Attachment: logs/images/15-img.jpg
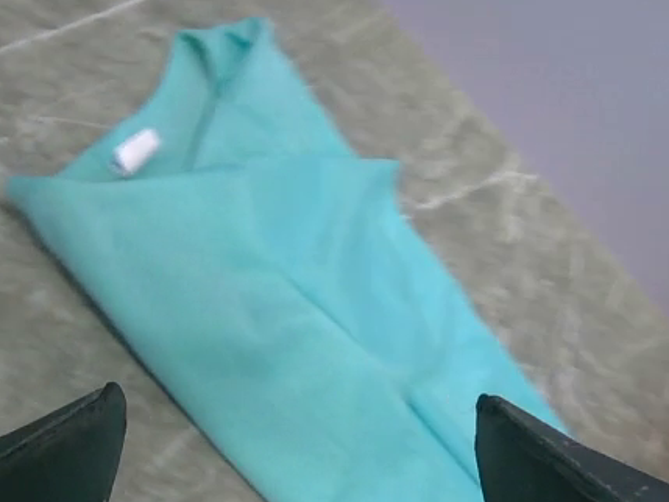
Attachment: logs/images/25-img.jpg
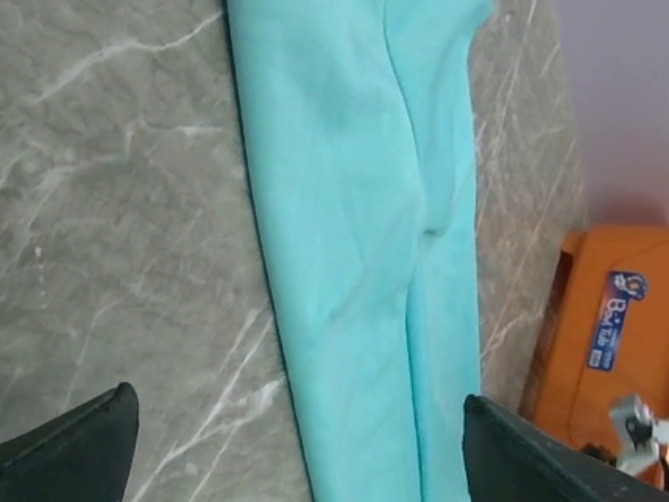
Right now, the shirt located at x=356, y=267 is 18.4 cm from the gripper tips.
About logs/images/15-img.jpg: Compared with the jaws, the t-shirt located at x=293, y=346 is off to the left.
